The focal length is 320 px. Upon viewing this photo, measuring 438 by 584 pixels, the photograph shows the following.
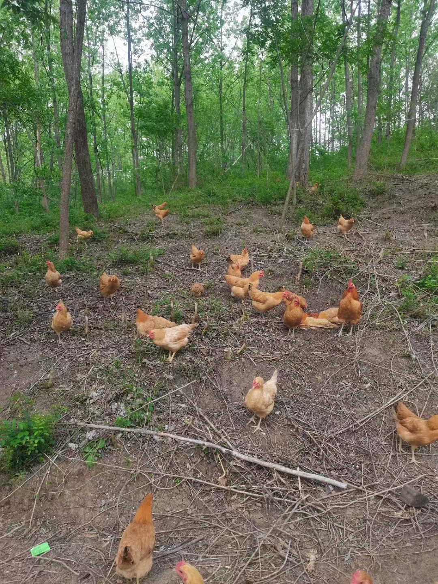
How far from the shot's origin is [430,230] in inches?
327

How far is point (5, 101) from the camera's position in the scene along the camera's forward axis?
32.1ft

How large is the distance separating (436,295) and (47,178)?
1302 cm

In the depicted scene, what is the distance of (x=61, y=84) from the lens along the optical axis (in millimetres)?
16109

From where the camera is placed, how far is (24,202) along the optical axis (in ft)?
51.6

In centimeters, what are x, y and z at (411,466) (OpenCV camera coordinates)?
(203, 183, 337)

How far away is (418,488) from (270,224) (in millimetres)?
7941

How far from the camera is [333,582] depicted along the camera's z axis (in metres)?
2.47

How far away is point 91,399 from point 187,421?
125cm

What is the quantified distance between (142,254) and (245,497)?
5.79m

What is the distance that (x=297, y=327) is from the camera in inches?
202

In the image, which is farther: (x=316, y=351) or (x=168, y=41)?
(x=168, y=41)

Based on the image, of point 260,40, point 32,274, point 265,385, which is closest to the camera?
point 265,385

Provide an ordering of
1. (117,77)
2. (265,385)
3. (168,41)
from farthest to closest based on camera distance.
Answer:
(117,77) > (168,41) > (265,385)

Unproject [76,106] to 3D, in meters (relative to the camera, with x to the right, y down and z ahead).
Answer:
(-2.98, -3.87, 6.71)

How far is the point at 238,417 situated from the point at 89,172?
10.0 metres

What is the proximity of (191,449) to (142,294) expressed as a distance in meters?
3.45

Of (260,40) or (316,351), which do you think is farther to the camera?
(260,40)

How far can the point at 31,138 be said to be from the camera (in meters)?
13.1

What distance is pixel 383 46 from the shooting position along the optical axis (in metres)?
17.1

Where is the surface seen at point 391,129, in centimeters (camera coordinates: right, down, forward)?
(1086, -1025, 2020)

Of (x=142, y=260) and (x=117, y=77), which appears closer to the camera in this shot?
(x=142, y=260)

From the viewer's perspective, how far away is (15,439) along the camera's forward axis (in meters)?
3.28
